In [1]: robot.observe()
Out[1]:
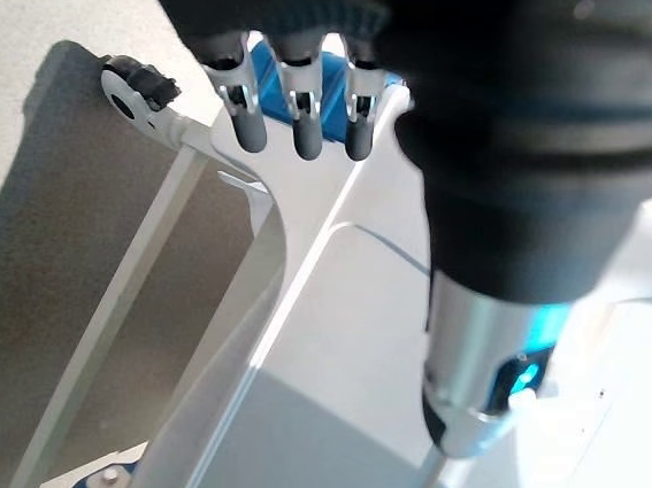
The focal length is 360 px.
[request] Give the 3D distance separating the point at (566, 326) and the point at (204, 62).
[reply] Approximately 18.3 cm
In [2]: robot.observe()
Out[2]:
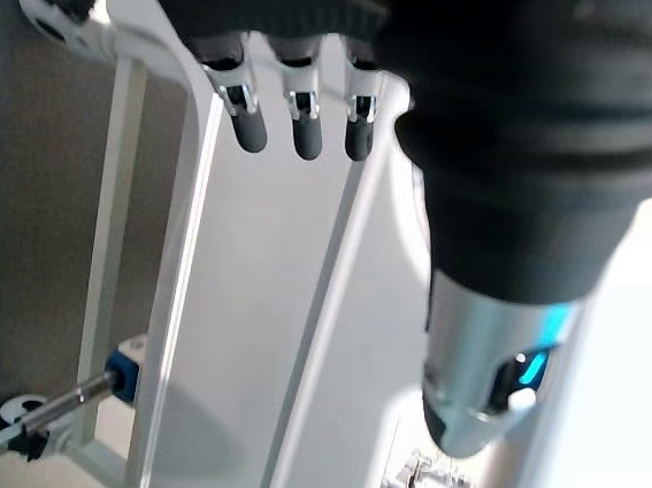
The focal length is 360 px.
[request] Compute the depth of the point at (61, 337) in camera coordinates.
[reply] Approximately 70.2 cm
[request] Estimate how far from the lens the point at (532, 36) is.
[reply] Approximately 4.3 cm
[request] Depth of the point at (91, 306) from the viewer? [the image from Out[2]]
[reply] Approximately 58.7 cm
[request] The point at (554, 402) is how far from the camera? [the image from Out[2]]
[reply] Approximately 13.7 cm
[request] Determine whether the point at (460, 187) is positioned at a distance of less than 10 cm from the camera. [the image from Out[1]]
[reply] Yes
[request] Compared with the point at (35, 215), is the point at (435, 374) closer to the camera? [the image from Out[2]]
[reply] Yes
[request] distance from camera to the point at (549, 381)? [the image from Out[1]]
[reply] Approximately 16.0 cm
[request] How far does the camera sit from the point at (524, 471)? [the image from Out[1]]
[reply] Approximately 14.1 cm
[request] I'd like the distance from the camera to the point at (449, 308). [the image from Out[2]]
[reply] Approximately 7.0 cm
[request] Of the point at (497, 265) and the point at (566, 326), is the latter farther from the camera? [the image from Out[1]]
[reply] Yes
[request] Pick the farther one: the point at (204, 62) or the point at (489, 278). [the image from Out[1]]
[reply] The point at (204, 62)
